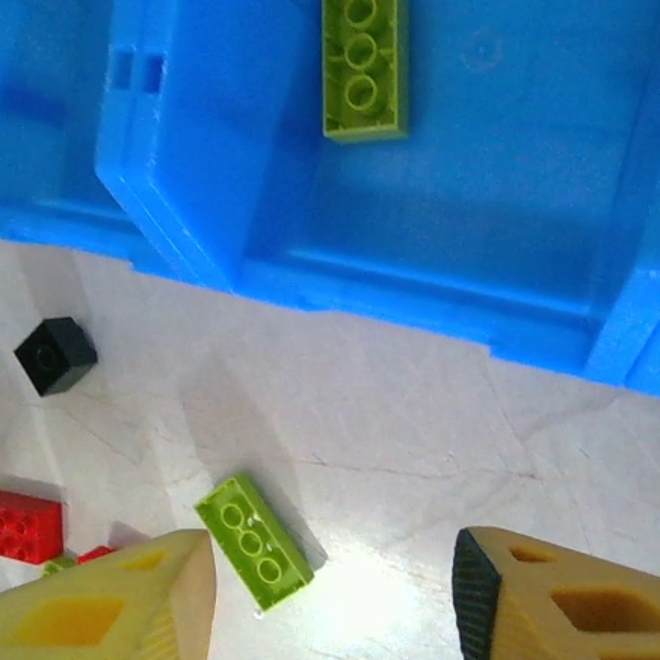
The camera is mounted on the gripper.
To find the lime-green lego at 236,515 in the image after spotting the green lego at 364,3, should I look left or right? -> left
Viewing this image upside down (turned, not mirrored), which side of the green lego at 364,3 is the lime-green lego at 236,515 on, left or right? -> right
